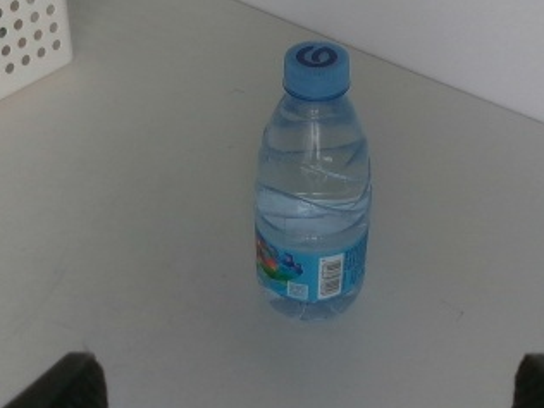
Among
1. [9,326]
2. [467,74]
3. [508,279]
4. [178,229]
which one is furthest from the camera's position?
[467,74]

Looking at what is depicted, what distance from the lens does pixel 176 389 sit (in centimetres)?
43.2

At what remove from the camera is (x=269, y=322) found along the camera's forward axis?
0.470 meters

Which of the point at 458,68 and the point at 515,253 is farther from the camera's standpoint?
the point at 458,68

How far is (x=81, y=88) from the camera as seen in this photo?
660mm

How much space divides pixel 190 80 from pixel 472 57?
23.6cm

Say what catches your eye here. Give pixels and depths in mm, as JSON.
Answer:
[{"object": "bottle", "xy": [315, 188], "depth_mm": 384}]

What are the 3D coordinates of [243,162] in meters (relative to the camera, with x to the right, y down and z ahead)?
(-0.021, -0.031, 0.586)

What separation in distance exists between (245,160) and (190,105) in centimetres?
8.7

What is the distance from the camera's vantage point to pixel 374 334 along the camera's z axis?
46.4 cm

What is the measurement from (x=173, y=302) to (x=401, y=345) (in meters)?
0.141

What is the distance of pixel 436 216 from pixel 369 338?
0.122 metres

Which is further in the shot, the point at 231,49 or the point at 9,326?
the point at 231,49

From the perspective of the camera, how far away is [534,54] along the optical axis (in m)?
0.575

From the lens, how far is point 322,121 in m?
0.373

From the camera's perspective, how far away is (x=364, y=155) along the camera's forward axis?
15.68 inches

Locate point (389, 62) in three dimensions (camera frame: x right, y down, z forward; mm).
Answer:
(104, -125, 689)

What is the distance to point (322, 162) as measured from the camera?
0.380 metres
